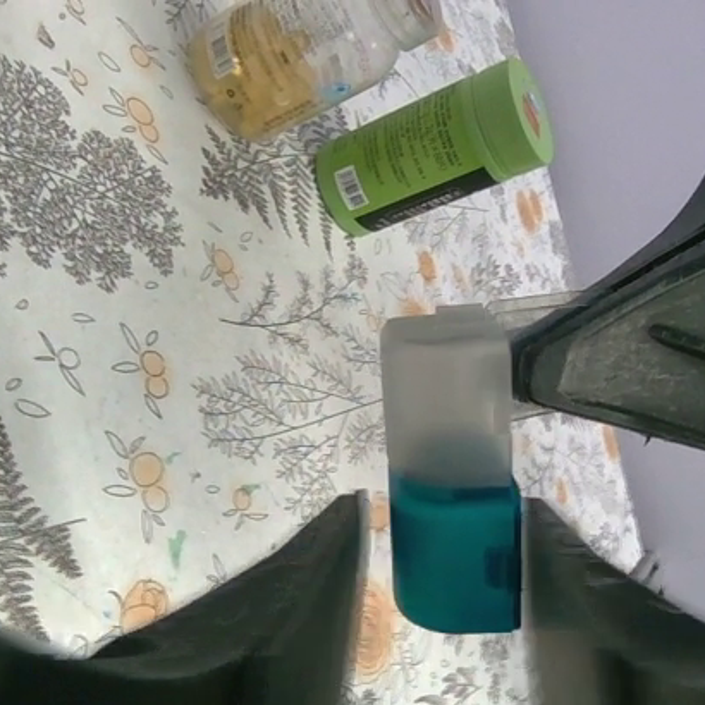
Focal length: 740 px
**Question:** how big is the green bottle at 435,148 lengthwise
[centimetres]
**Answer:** Around 11.4 cm

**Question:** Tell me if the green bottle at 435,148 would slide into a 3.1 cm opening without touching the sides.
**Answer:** Nope

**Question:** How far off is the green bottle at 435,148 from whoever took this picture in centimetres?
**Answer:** Around 33.4 cm

